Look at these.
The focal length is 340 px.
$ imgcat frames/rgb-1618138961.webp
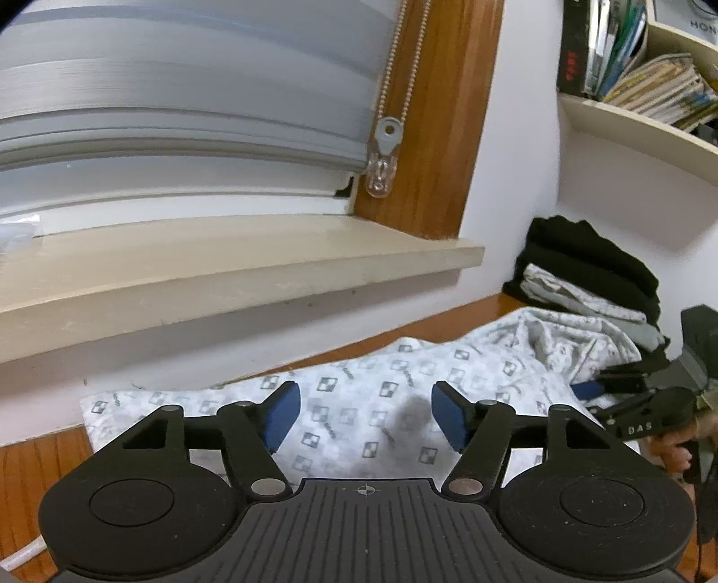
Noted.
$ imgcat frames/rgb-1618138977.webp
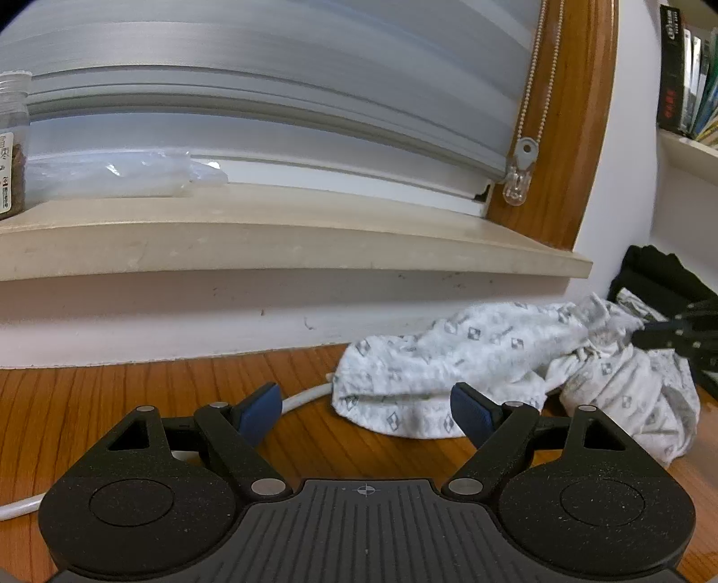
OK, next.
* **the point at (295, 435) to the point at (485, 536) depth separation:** 13.6 cm
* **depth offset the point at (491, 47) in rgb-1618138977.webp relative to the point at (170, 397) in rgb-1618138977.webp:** 11.0 cm
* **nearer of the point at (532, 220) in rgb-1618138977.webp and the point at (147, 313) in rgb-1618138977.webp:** the point at (147, 313) in rgb-1618138977.webp
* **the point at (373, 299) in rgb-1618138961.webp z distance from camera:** 34.6 cm
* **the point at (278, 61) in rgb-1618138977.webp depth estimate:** 20.9 cm
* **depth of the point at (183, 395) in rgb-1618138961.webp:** 18.1 cm
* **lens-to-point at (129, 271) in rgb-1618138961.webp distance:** 14.2 cm
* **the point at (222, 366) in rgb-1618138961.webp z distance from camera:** 23.9 cm
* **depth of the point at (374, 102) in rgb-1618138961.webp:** 32.4 cm
